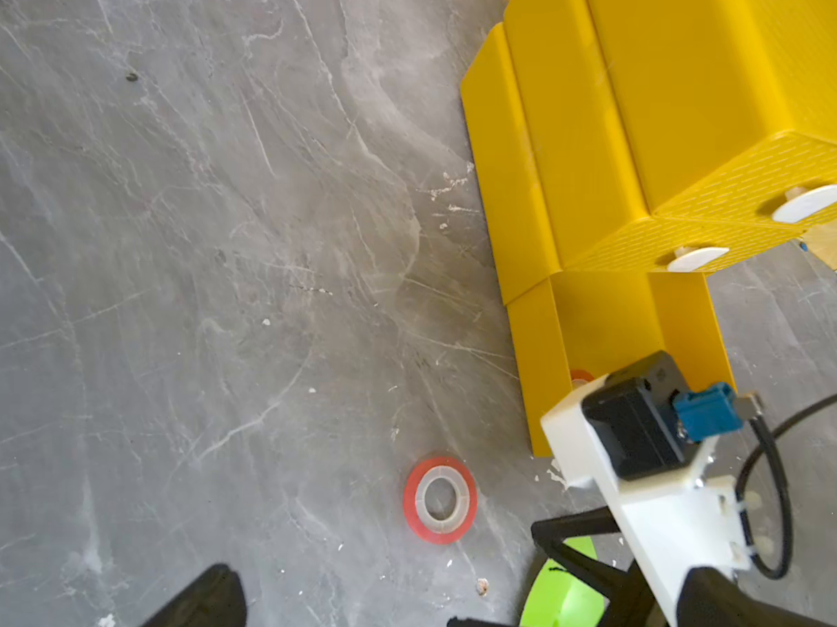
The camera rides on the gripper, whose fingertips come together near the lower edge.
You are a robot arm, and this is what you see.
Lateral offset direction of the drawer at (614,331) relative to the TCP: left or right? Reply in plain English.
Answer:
In this image, the drawer at (614,331) sits on the gripper's right.
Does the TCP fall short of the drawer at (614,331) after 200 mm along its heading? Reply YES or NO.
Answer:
YES
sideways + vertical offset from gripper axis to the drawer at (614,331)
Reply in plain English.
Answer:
The alignment correction needed for the drawer at (614,331) in the gripper frame is 153 mm to the right and 110 mm down.
